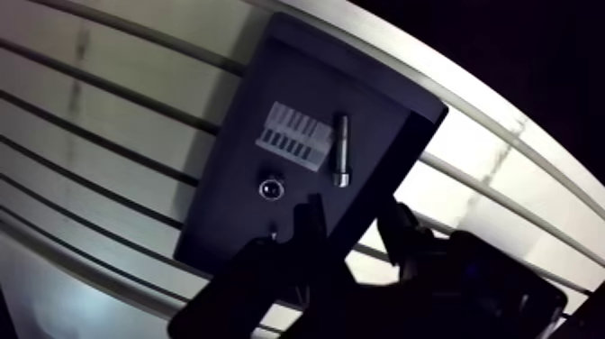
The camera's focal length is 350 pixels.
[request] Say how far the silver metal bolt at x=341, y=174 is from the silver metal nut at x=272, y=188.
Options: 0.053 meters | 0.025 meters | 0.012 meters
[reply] 0.053 meters
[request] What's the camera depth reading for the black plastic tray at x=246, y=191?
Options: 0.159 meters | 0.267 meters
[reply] 0.267 meters
